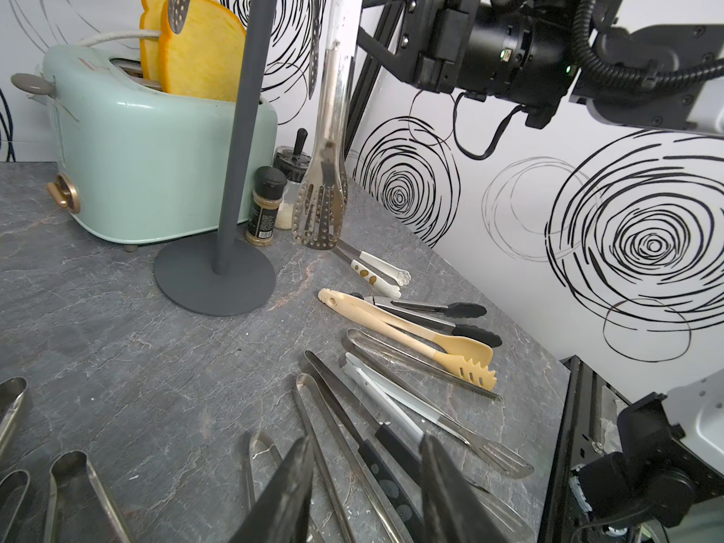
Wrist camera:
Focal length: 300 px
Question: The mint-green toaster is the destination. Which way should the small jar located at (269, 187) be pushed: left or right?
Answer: Left

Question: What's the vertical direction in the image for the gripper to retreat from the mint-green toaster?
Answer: Down

